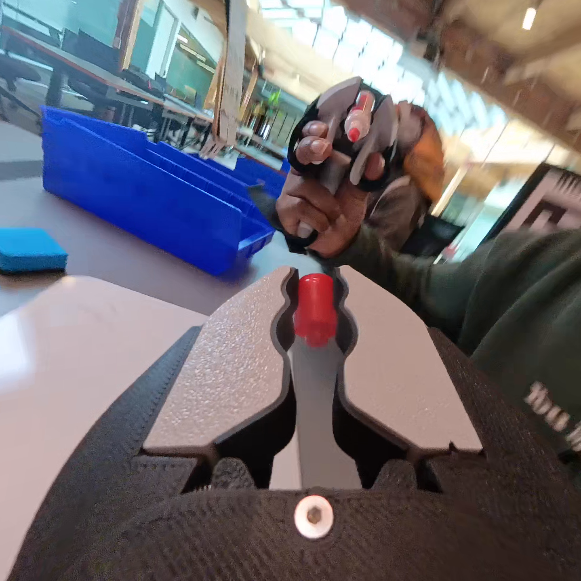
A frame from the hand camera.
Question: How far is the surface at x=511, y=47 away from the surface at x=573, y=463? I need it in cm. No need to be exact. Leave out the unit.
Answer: 573

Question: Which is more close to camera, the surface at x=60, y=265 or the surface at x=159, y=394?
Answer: surface at x=159, y=394

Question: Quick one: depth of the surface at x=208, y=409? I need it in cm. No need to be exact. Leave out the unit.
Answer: 7

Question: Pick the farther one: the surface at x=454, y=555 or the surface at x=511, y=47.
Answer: surface at x=511, y=47

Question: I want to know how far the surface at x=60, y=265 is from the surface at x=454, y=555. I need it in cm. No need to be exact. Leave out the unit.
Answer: 37

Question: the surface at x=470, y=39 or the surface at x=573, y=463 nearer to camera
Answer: surface at x=573, y=463

